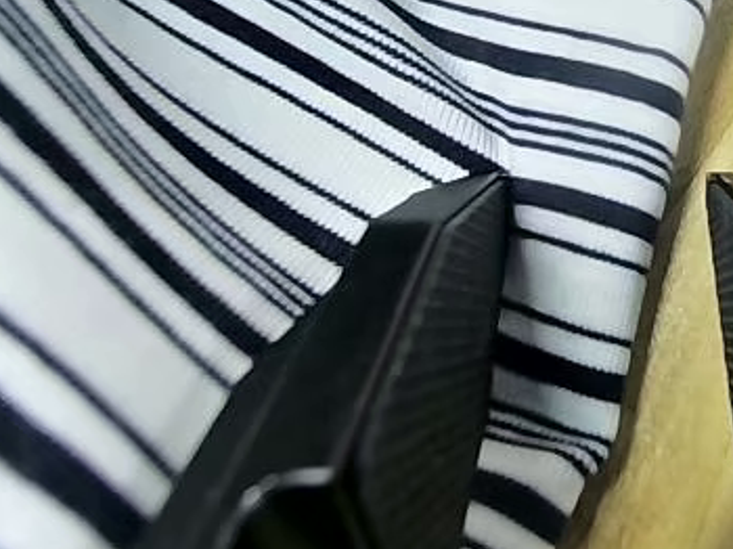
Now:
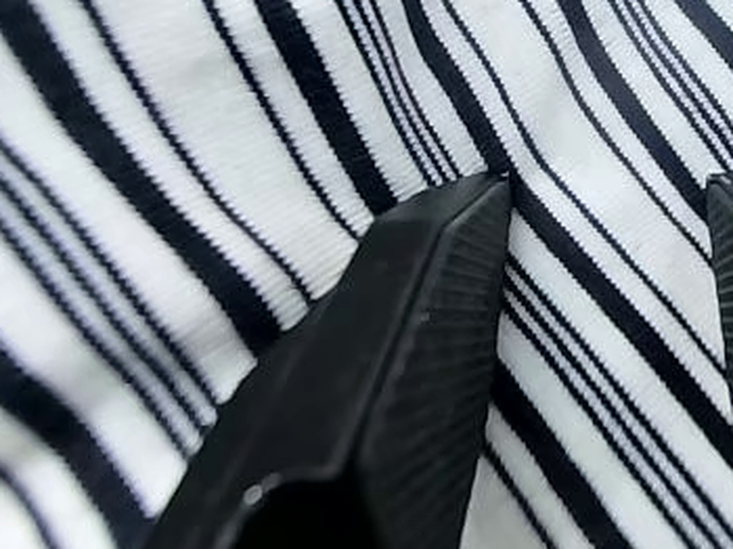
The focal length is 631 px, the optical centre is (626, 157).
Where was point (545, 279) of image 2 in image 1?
moved
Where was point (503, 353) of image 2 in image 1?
moved
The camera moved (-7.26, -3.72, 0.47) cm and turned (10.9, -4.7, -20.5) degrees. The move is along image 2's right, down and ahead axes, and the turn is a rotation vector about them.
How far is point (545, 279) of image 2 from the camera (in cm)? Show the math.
In image 1: it moved, so can't triangulate
Estimated depth ≈ 9.5 cm
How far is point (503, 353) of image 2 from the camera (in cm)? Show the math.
In image 1: it moved, so can't triangulate
Estimated depth ≈ 9.2 cm
